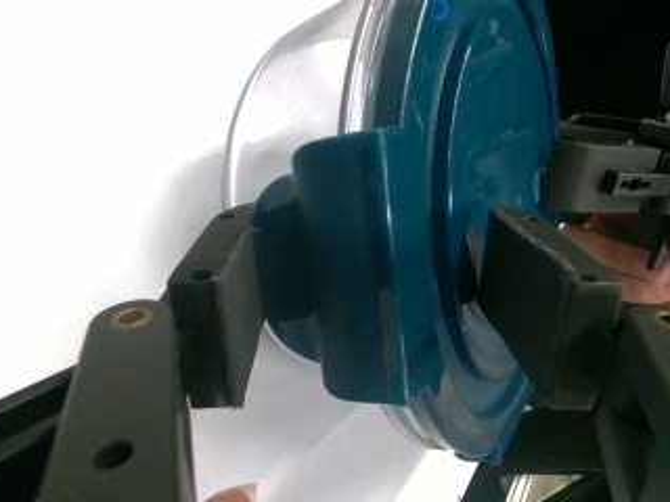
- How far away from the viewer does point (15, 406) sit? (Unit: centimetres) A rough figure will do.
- It's roughly 6 cm from the lens.
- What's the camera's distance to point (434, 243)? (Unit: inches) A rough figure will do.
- 4 in, roughly.
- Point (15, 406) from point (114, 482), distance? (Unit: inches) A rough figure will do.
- Around 1 in.
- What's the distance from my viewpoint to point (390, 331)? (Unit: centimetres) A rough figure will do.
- Close to 9 cm.
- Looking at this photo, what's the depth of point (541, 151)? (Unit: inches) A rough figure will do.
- Its depth is about 6 in.
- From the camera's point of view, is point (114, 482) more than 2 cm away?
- Yes
